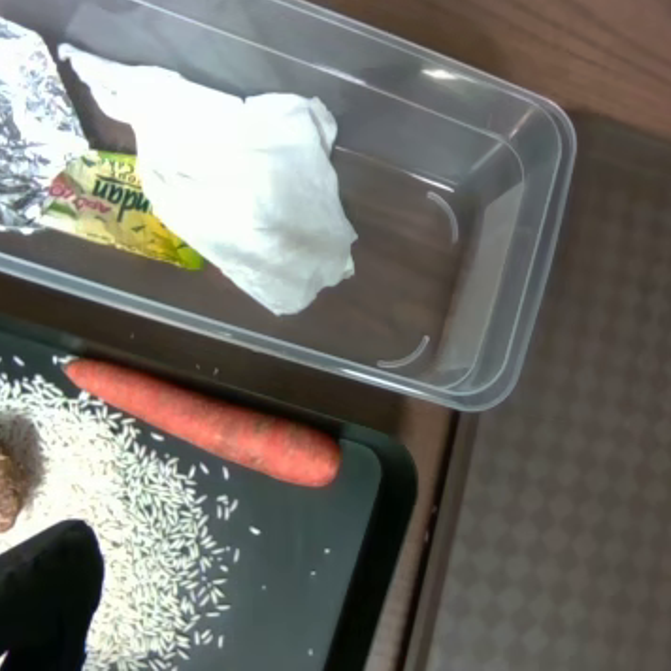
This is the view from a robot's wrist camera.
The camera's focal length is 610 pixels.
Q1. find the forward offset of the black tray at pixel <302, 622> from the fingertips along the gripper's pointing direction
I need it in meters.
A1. 0.137m

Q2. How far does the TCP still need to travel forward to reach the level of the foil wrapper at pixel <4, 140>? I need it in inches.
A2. 8.7in

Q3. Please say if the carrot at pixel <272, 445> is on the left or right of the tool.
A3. left

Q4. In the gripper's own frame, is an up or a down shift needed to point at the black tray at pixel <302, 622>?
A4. down

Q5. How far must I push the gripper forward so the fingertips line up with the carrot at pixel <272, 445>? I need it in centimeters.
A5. 16.0cm

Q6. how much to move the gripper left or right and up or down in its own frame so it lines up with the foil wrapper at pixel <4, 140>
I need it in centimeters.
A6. 18.0cm left, then 2.8cm up

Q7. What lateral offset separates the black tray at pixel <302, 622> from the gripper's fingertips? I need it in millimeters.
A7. 44mm left

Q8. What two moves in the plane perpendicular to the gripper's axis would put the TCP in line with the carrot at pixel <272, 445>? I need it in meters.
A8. 0.055m left, then 0.099m down

